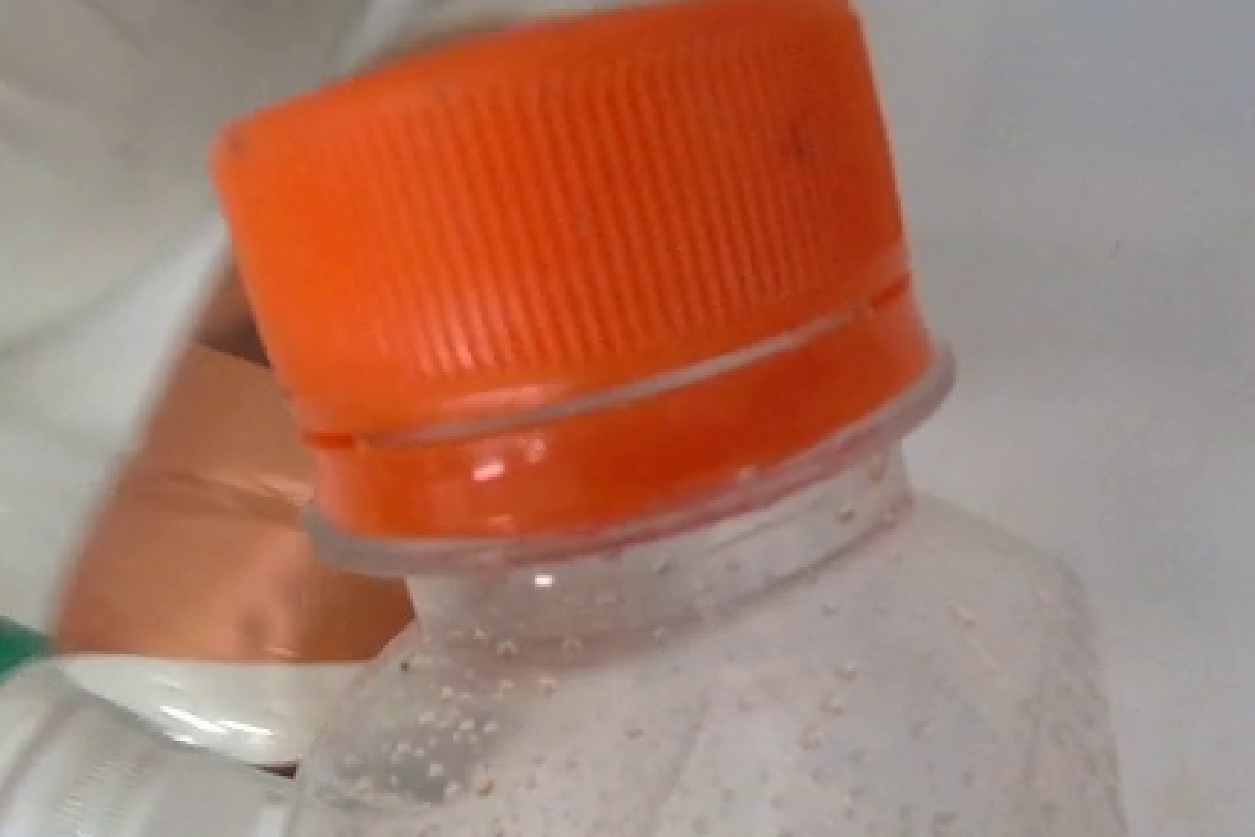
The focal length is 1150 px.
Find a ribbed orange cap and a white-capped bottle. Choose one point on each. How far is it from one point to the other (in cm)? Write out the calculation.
Ribbed orange cap: pixel (579, 242), depth ≈ 6.0 cm
White-capped bottle: pixel (30, 809), depth ≈ 15.0 cm
Gap across the image ≈ 9.9 cm
Depth gap = 15.0 − 6.0 = 9.0 cm
Straight-line distance = √(gap across the image² + depth gap²) = √(9.9² + 9.0²) = 13.4 cm
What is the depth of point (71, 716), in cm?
15.2
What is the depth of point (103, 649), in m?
0.128
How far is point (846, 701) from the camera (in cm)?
6.8
